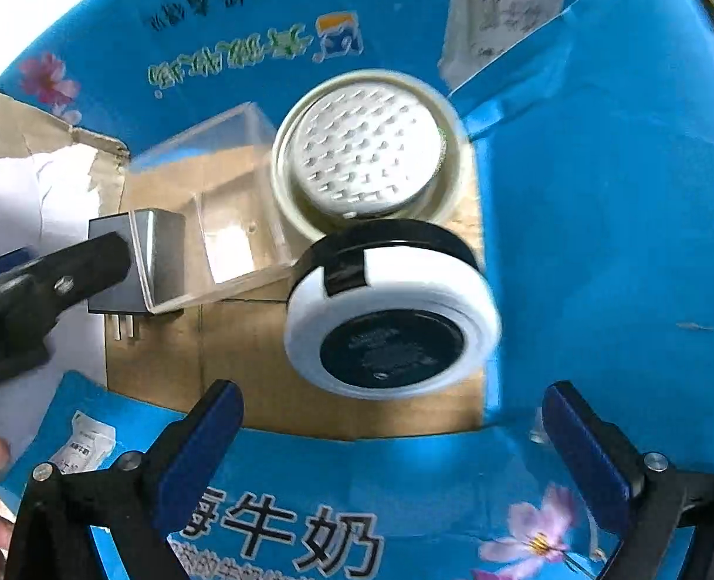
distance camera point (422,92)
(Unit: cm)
about 11.2 centimetres

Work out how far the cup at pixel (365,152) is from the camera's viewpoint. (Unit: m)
about 0.113 metres

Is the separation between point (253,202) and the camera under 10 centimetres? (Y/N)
N

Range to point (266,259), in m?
about 0.176 metres

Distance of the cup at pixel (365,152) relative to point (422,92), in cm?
about 3.1 centimetres

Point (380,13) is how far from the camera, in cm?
about 12.0 centimetres

